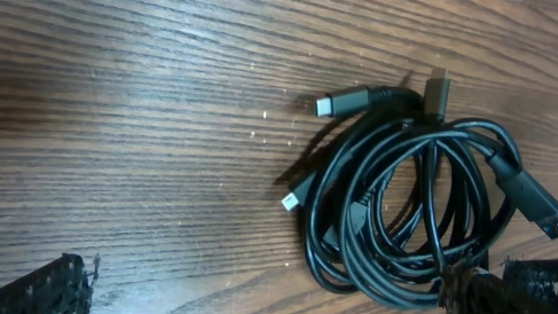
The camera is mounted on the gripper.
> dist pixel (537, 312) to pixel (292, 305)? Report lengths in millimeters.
I get 151 millimeters.
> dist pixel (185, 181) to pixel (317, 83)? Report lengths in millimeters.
I get 78 millimeters.
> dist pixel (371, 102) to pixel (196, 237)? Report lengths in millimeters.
I get 107 millimeters.
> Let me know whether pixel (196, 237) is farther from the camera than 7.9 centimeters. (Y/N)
Y
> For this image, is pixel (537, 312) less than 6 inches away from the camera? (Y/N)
Y
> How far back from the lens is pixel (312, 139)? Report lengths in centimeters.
Pixel (312, 139) sits about 18.7 centimeters away.
